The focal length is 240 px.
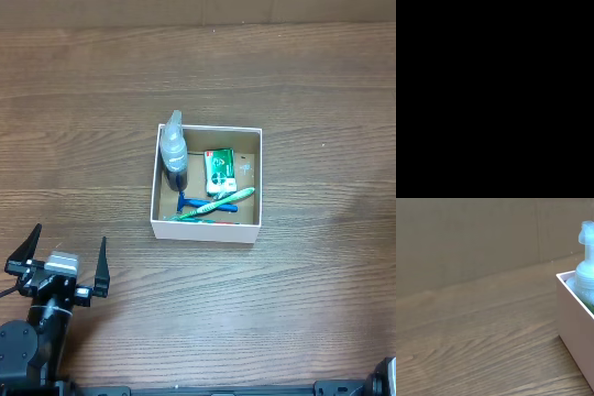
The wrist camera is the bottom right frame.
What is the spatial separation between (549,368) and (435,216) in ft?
1.32

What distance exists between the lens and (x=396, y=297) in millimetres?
595

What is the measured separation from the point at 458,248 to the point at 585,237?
369mm

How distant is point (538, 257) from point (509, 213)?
5.46 inches

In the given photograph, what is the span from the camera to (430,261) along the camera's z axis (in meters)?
0.57

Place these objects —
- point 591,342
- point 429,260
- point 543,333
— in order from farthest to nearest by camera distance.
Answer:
point 429,260
point 543,333
point 591,342

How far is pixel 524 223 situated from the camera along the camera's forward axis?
58.3 cm

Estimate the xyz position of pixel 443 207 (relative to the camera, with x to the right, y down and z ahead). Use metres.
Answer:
(-0.113, -0.196, 0.527)

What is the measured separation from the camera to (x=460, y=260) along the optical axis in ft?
1.93

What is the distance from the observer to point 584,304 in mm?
279

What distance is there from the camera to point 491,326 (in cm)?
42.6

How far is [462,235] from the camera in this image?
1.847 ft

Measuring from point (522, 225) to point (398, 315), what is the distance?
35.2 centimetres

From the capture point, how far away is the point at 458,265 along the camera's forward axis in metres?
0.59

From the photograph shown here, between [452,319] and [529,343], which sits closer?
[529,343]

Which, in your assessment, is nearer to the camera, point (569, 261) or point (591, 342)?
point (591, 342)

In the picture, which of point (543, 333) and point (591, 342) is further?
point (543, 333)

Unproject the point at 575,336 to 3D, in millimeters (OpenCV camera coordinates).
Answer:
(98, 48, 300)

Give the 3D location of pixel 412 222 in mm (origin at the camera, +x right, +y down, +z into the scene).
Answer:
(-181, -164, 526)

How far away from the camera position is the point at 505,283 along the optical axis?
56.5 centimetres

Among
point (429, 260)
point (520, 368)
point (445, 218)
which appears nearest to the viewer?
point (520, 368)

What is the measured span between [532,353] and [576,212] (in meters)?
0.41

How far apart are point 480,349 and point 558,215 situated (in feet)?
1.29
